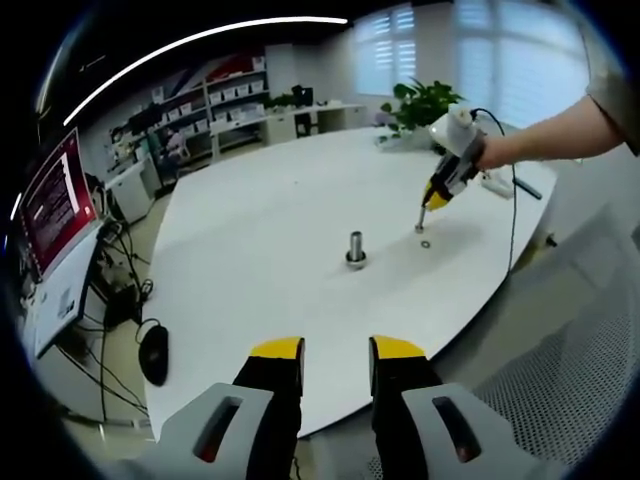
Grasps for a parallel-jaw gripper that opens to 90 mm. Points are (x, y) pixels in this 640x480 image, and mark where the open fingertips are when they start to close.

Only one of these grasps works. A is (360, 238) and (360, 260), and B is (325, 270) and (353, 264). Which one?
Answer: A

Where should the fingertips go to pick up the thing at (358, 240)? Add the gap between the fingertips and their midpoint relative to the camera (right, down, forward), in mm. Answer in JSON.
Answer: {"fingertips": [[339, 250], [372, 249]], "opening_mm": 55, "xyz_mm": [36, 9, 352]}

